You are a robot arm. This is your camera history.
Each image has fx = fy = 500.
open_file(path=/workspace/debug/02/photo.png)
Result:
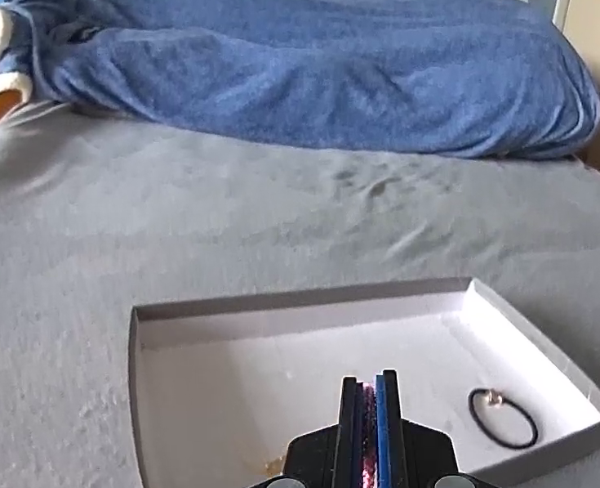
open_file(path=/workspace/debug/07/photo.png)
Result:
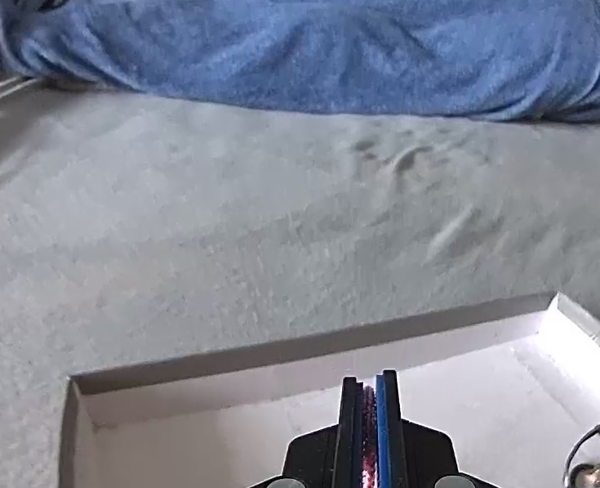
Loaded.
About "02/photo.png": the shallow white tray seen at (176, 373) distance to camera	13.1 inches.
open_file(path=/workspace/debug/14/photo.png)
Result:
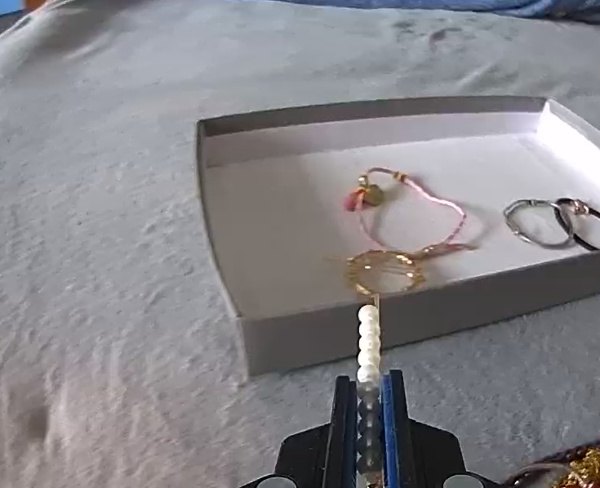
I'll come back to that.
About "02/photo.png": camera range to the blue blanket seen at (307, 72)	38.6 inches.
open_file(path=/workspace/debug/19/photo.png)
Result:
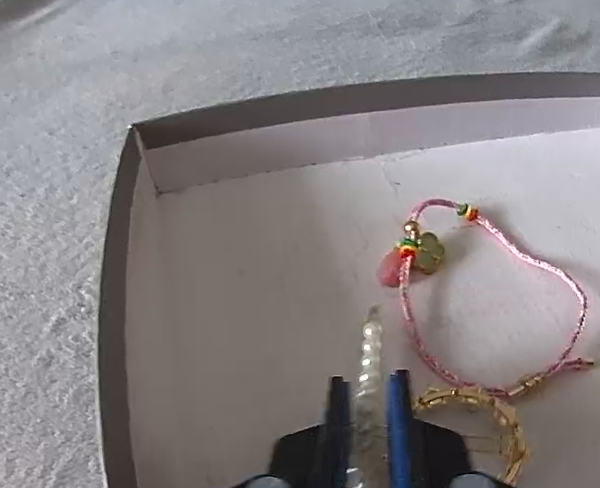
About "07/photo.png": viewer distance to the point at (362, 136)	26.8 inches.
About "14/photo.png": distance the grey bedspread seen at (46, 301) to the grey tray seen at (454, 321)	8.1 inches.
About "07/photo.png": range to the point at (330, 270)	14.8 inches.
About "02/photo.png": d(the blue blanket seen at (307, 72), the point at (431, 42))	12.6 inches.
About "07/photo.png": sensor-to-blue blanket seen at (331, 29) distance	32.5 inches.
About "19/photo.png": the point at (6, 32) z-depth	15.4 inches.
